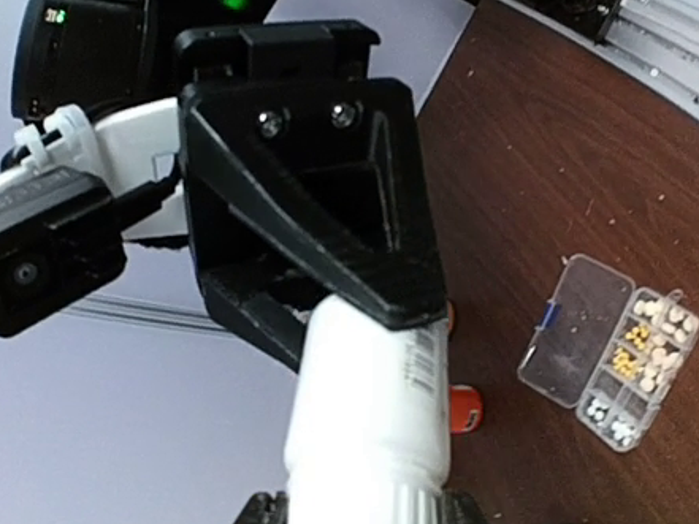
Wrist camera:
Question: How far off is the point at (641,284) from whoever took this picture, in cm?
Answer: approximately 40.9 centimeters

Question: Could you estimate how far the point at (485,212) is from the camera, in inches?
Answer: approximately 23.8 inches

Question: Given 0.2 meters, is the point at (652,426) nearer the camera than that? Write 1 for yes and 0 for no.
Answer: 0

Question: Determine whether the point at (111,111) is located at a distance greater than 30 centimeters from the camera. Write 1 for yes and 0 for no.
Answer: 0

